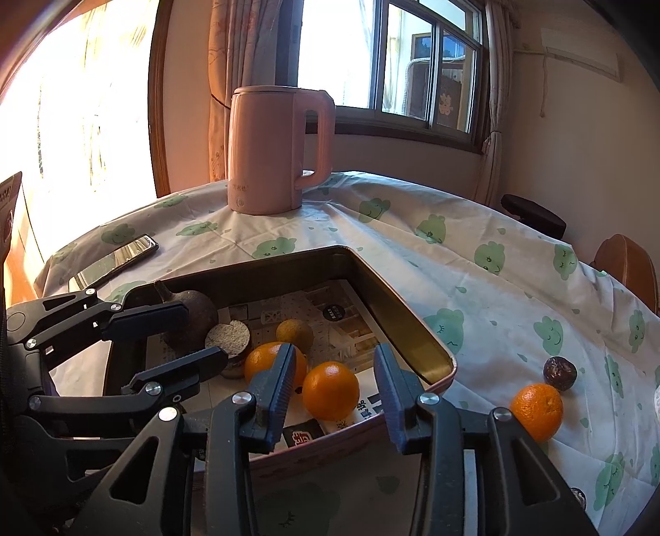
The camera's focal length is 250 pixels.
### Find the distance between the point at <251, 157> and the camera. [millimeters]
Maybe 345 mm.

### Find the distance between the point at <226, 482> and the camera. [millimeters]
Maybe 42 mm.

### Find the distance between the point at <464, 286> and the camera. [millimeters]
Maybe 262 mm.

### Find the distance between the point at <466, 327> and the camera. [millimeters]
Maybe 204 mm.

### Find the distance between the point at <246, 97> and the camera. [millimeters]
Maybe 285 mm.

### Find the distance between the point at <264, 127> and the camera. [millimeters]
Maybe 317 mm.

